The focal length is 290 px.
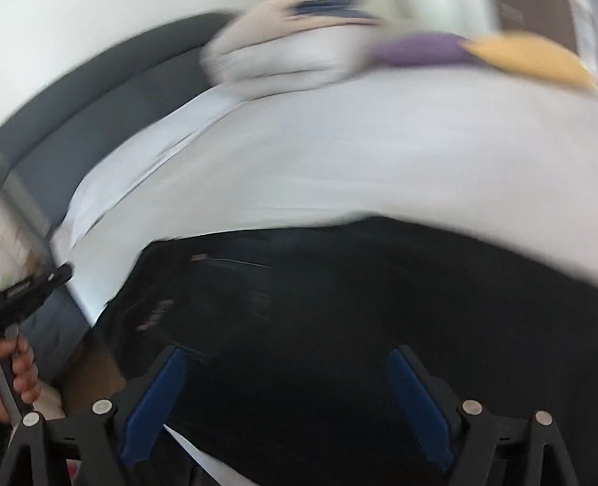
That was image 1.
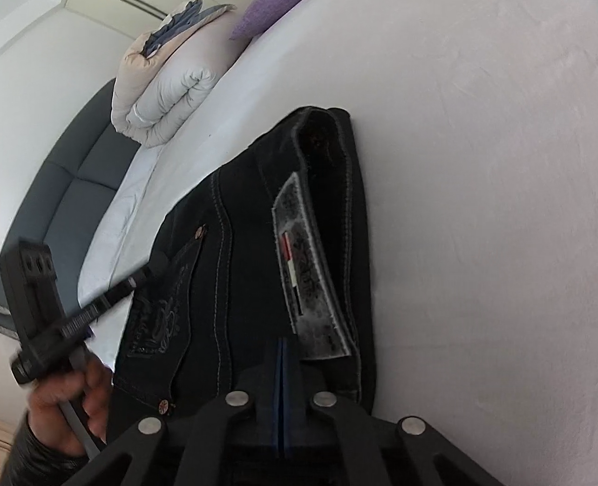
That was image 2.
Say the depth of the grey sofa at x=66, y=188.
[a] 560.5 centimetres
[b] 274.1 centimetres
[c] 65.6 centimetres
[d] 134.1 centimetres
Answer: [d] 134.1 centimetres
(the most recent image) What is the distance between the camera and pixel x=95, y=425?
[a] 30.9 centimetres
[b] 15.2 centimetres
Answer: [b] 15.2 centimetres
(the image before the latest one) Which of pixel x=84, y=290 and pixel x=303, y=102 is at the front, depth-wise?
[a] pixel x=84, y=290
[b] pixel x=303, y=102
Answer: [a] pixel x=84, y=290
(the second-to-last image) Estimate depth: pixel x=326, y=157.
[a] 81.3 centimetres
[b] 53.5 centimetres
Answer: [b] 53.5 centimetres
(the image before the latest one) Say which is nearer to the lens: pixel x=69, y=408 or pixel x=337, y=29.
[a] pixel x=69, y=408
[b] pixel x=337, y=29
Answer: [a] pixel x=69, y=408
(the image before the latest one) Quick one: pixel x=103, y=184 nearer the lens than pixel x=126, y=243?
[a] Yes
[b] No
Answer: [b] No
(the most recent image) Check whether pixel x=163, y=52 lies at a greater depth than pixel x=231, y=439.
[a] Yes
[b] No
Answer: [a] Yes
